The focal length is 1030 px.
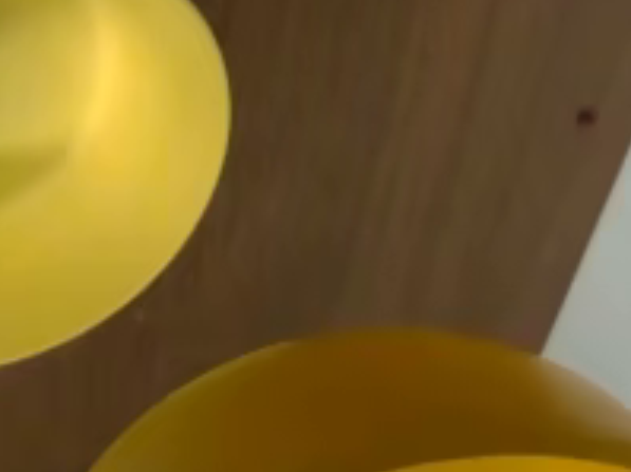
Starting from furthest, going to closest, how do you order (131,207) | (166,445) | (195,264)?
(195,264) → (131,207) → (166,445)

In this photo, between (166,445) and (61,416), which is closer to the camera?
(166,445)

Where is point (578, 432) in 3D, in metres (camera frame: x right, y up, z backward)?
(0.017, -0.013, -0.077)

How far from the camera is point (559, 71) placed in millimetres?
462

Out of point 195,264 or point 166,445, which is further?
point 195,264

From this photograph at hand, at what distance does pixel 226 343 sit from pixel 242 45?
0.148 meters

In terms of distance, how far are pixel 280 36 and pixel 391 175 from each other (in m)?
0.100

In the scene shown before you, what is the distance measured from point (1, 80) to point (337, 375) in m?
0.204

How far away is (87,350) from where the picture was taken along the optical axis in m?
0.409

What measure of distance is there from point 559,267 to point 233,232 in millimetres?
210

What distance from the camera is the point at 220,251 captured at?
0.416 meters

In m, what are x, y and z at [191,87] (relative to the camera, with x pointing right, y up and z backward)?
(-0.031, 0.037, -0.255)

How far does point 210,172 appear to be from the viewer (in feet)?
0.870

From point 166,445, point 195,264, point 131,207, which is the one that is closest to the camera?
point 166,445

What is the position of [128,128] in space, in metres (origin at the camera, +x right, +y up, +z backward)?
(-0.051, 0.029, -0.278)

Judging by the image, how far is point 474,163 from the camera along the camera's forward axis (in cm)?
46.9

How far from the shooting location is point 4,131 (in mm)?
274

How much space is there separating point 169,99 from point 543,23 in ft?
0.717

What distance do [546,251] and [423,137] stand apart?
13.2 cm

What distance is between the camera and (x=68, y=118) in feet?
0.921

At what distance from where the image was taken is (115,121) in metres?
0.281

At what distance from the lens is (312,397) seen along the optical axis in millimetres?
84
